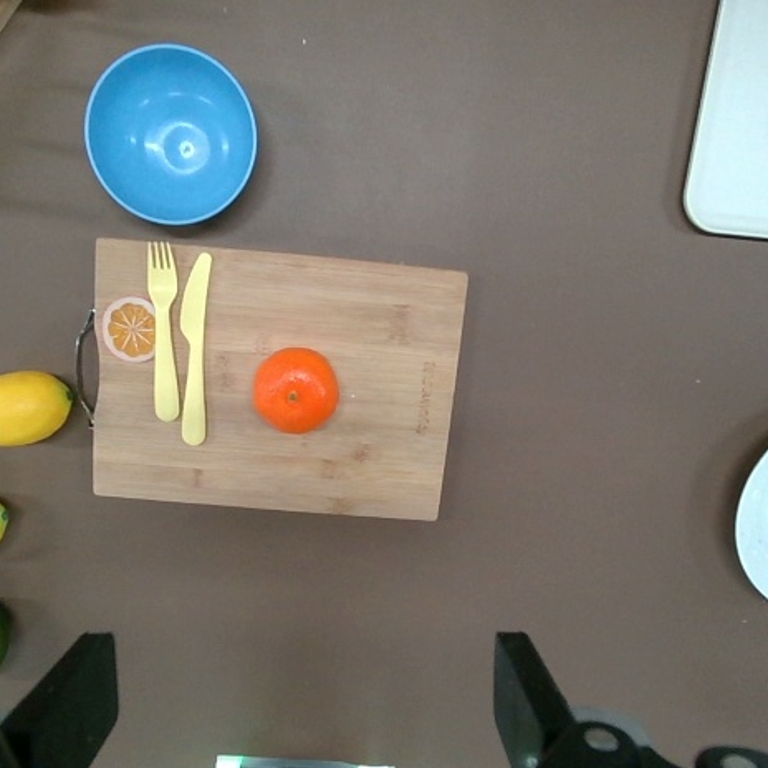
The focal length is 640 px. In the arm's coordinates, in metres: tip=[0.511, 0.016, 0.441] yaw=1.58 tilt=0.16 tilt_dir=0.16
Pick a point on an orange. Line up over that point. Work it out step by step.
Orange: at (297, 388)
Spot straight below the gripper: (324, 364)
Gap right in the picture ≈ -0.023 m
Gap up in the picture ≈ -0.015 m
Picture right, in the arm's axes = (cos(yaw), sin(yaw)) = (cos(1.58), sin(1.58)) = (-0.009, 1.000)
Picture up, in the arm's axes = (-sin(yaw), cos(yaw)) = (-1.000, -0.009)
Move = gap right · picture right + gap up · picture up = -0.023 · (-0.009, 1.000) + (-0.015) · (-1.000, -0.009) = (0.015, -0.023) m
Target = tip + move = (0.511, 0.016) + (0.015, -0.023) = (0.526, -0.007) m
Distance to move = √(0.015² + (-0.023)²) = 0.027 m
Lined up to begin with (within 0.02 m)? 0.027 ≥ 0.02, so no
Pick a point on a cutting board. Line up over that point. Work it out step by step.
Cutting board: at (384, 323)
Spot straight below the gripper: (324, 364)
Gap right in the picture ≈ 0.055 m
Gap up in the picture ≈ 0.029 m
Picture right, in the arm's axes = (cos(yaw), sin(yaw)) = (cos(1.58), sin(1.58)) = (-0.009, 1.000)
Picture up, in the arm's axes = (-sin(yaw), cos(yaw)) = (-1.000, -0.009)
Move = gap right · picture right + gap up · picture up = 0.055 · (-0.009, 1.000) + 0.029 · (-1.000, -0.009) = (-0.029, 0.055) m
Target = tip + move = (0.511, 0.016) + (-0.029, 0.055) = (0.482, 0.071) m
Distance to move = √((-0.029)² + 0.055²) = 0.062 m
Lined up to begin with (within 0.02 m)? 0.062 ≥ 0.02, so no
